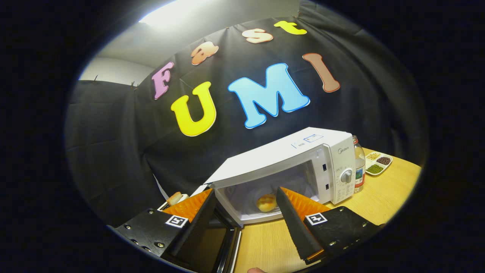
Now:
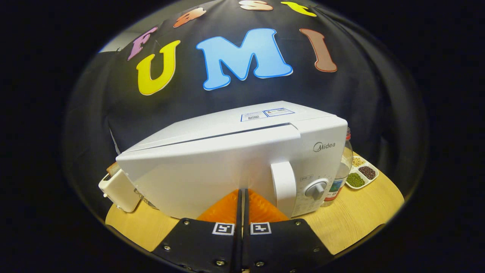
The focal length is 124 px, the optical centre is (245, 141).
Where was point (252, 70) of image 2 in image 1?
[281, 107]
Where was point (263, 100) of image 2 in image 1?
[295, 129]
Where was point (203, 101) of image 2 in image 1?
[246, 137]
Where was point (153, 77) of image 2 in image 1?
[194, 119]
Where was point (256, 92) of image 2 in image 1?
[287, 123]
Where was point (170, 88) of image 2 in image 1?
[213, 129]
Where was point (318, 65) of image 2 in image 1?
[325, 88]
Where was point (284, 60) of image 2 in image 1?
[301, 93]
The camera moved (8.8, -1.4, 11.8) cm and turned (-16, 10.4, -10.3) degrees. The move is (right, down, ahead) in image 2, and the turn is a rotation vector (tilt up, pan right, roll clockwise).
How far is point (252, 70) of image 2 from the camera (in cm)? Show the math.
Same point in image 1: (281, 107)
Lens distortion: too large to triangulate
Estimated depth ~ 38.1 cm
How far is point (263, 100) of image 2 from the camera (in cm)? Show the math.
Same point in image 1: (295, 129)
Lens distortion: too large to triangulate
Estimated depth ~ 42.8 cm
